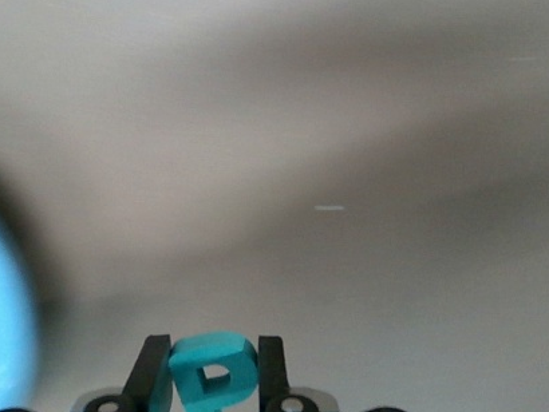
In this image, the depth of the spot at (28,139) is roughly 8.2 inches.
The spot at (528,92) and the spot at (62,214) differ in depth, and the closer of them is the spot at (528,92).
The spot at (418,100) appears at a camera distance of 7.6 inches.
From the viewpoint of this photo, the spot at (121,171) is 8.3 inches away.
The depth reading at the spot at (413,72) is 7.4 inches.
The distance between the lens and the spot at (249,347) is 5.9 inches.
